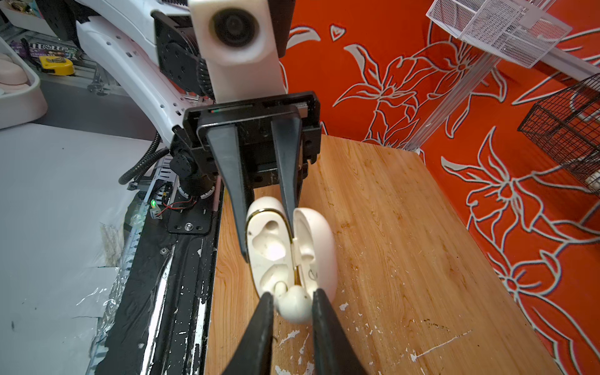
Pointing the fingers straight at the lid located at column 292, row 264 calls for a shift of 0.1 cm to the right and 0.3 cm up.
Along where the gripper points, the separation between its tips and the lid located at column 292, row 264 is 1.7 cm.
